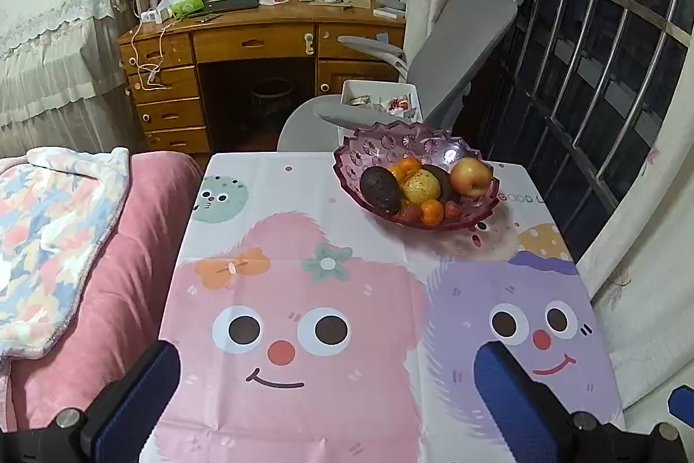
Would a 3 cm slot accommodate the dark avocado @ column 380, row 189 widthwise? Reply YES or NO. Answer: NO.
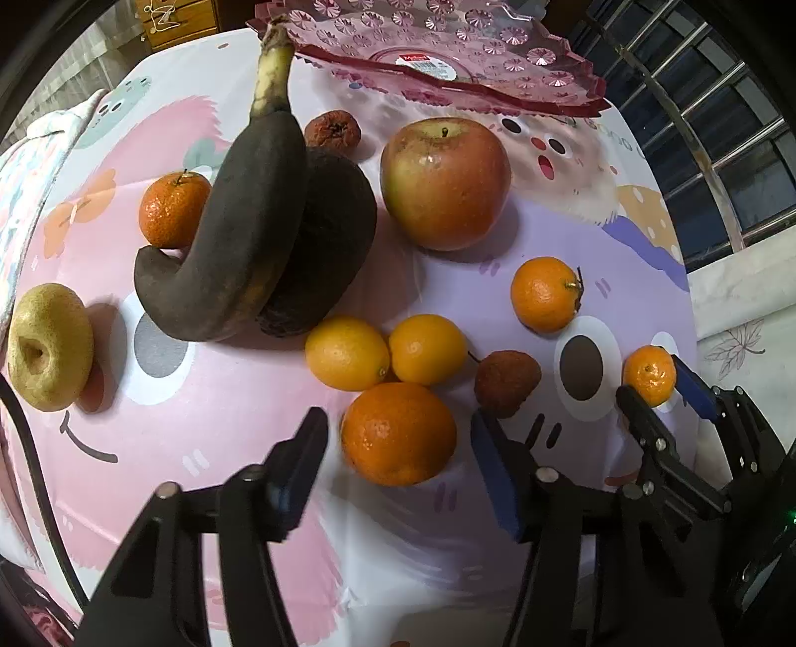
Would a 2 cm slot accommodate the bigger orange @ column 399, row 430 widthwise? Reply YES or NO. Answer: NO.
